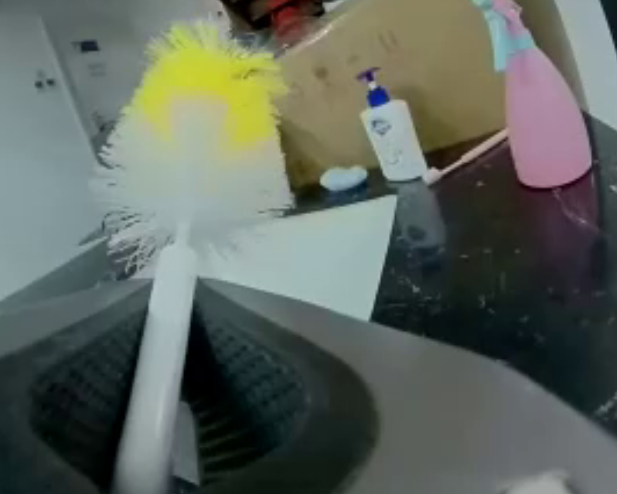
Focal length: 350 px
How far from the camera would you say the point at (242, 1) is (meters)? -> I'd say 2.12 m.
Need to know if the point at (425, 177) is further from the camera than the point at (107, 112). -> Nope.
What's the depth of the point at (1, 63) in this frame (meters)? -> It's about 1.58 m away.
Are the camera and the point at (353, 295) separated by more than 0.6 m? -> Nope.
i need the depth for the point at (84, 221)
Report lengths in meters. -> Roughly 2.19 m from the viewpoint.
